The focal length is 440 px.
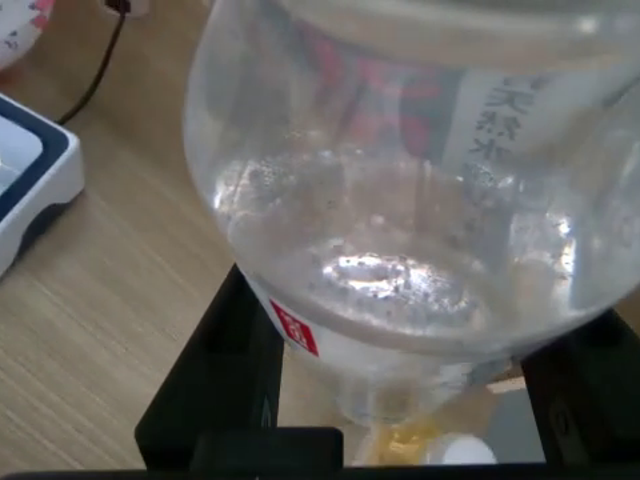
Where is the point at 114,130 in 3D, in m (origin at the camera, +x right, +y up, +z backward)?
(-0.184, 0.099, -0.405)

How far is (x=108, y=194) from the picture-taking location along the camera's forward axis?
377 mm

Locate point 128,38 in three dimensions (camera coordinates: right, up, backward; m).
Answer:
(-0.195, 0.207, -0.459)

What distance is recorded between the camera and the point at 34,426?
0.949 feet

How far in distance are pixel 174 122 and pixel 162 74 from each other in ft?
0.202

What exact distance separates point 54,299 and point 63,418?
8.2 cm

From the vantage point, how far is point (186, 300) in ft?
1.200

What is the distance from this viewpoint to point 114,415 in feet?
1.016

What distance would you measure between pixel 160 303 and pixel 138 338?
0.031 m

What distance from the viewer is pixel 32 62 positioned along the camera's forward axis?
1.299 feet

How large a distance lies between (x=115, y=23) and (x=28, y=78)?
0.114 m

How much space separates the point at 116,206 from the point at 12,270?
8.7 cm

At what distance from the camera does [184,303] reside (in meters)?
0.364

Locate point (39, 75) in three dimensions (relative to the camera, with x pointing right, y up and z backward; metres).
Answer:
(-0.241, 0.143, -0.393)

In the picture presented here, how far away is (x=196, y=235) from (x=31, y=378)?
15.7 cm

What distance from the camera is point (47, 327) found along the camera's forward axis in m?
0.316

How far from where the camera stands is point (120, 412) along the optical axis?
1.023 feet

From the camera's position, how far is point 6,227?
0.953 feet
